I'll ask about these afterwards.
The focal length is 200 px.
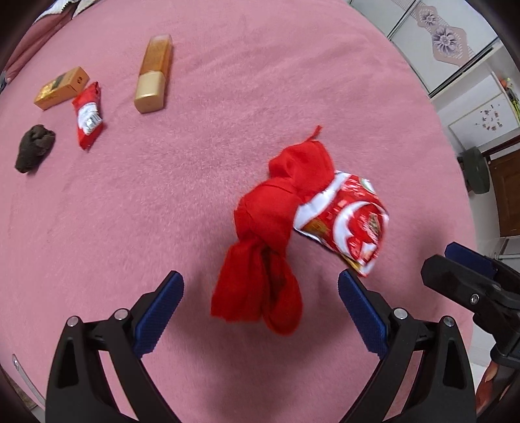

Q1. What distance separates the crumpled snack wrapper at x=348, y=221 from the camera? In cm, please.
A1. I'd say 13.7 centimeters.

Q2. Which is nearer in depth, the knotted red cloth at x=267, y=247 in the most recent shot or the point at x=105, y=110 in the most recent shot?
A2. The knotted red cloth at x=267, y=247 in the most recent shot is closest.

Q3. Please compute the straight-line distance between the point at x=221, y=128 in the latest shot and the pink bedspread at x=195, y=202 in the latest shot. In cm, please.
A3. roughly 7.1 centimeters

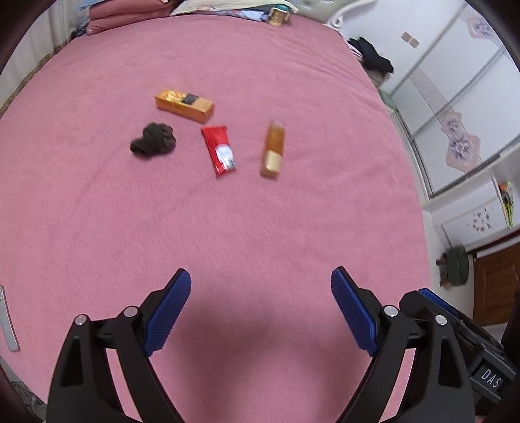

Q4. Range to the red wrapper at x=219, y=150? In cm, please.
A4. That's 31.7 centimeters.

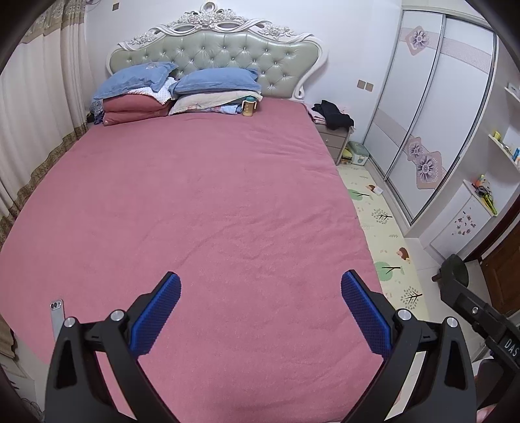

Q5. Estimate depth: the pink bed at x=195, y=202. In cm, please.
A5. 71.4 centimeters, roughly.

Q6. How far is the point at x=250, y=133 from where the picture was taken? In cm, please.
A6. Approximately 111.3 centimeters.

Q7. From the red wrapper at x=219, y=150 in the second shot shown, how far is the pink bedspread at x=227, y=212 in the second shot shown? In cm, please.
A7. About 10.6 centimeters.

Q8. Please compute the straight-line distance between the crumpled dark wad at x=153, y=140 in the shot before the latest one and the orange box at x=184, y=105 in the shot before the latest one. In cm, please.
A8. Roughly 9.9 centimeters in a straight line.

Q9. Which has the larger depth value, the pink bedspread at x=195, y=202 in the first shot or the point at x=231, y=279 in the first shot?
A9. the pink bedspread at x=195, y=202 in the first shot

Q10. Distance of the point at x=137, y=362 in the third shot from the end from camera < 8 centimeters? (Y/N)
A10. Y

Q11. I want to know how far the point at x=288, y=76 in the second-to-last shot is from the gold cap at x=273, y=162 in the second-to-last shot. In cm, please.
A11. Somewhere around 36.5 centimeters.

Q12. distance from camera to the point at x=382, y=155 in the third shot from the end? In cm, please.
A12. Somewhere near 18.2 centimeters.

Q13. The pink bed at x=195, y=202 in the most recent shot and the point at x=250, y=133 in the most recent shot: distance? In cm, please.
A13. Close to 62.0 centimeters.

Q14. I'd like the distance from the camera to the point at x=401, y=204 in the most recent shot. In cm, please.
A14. Approximately 149.7 centimeters.

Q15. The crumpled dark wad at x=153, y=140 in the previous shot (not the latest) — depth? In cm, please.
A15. It's about 28.4 centimeters away.

